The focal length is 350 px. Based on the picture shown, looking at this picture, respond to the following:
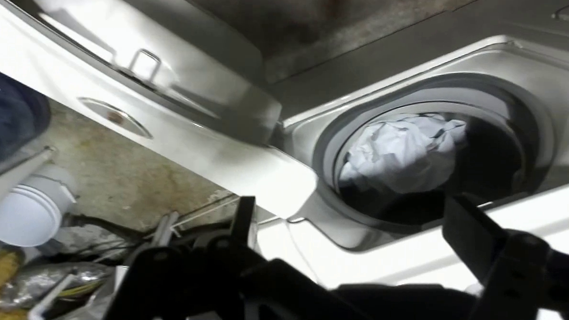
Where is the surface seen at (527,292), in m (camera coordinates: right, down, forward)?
(0.058, 0.032, 0.084)

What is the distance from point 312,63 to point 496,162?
687mm

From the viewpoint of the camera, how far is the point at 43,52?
37.3 cm

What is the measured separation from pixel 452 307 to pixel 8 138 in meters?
1.392

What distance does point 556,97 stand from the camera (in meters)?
0.654

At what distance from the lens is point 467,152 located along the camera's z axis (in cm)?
100.2

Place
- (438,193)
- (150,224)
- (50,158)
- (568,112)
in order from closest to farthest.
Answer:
(568,112) → (438,193) → (50,158) → (150,224)

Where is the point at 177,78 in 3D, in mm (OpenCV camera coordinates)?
(-132, -100, 433)

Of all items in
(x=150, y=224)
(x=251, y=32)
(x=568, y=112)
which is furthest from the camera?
(x=150, y=224)

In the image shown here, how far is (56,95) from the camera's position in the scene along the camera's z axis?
421mm

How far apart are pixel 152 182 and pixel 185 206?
0.176m

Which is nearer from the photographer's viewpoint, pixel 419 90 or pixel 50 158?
pixel 419 90

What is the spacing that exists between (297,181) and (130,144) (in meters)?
1.138

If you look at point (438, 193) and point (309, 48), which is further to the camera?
point (309, 48)

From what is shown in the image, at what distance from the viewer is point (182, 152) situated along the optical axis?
1.504ft

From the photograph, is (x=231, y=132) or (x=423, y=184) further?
(x=423, y=184)

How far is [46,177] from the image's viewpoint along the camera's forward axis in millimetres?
1365

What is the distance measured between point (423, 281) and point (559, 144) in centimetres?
35.5

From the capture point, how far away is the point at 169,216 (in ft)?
5.060

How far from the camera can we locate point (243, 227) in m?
0.127

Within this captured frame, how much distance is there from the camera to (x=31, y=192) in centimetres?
120.5

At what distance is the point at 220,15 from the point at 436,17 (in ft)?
2.392

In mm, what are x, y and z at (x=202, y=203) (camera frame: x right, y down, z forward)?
(-361, 191, 1540)
